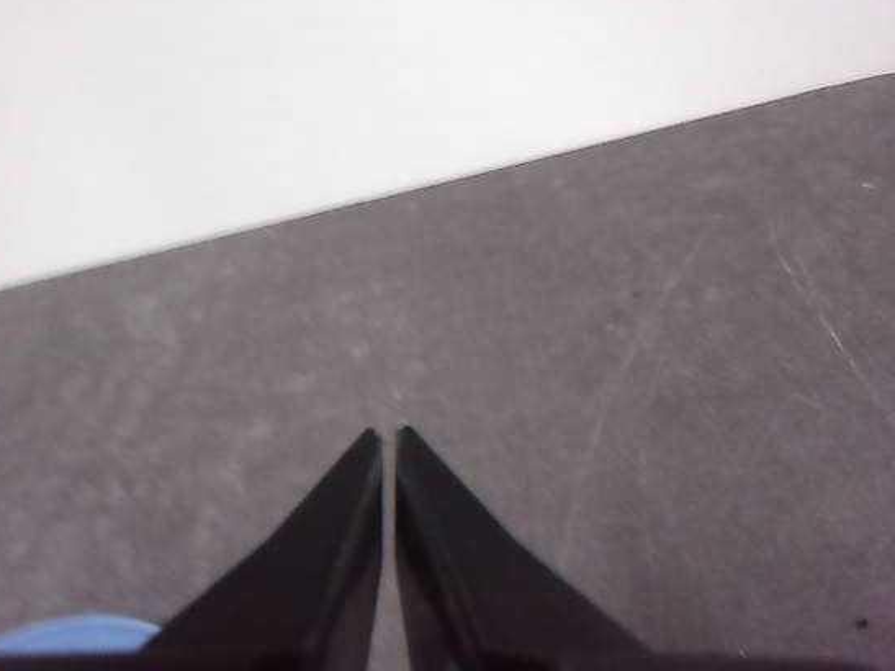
What's the range from the camera to the blue plate @ column 69, row 637, in cm?
31.6 cm
Up or down relative to the camera picture to get the arm pointing at the blue plate @ column 69, row 637?
down
how much left or right till im lined up with the blue plate @ column 69, row 637
Answer in cm.
left 13.5 cm
